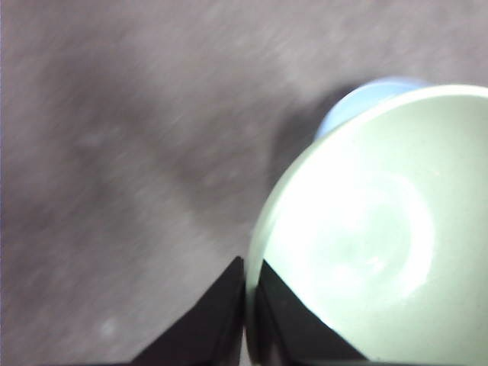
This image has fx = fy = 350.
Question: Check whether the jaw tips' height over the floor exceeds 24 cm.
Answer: no

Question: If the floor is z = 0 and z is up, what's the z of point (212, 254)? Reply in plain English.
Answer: Measured up from the floor, point (212, 254) is at 0.0 cm.

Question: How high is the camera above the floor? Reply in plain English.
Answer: The camera is 27.5 cm above the floor.

